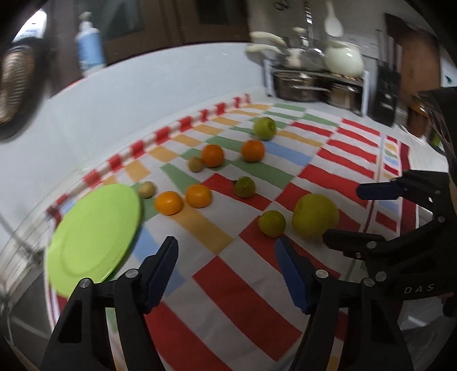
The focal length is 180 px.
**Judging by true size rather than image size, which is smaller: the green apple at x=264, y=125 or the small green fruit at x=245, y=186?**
small green fruit

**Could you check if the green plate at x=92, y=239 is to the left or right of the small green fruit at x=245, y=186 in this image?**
left

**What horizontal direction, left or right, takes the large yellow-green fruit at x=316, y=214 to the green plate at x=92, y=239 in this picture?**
left

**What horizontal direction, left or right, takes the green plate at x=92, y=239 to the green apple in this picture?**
right

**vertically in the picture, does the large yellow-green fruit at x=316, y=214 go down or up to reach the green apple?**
up

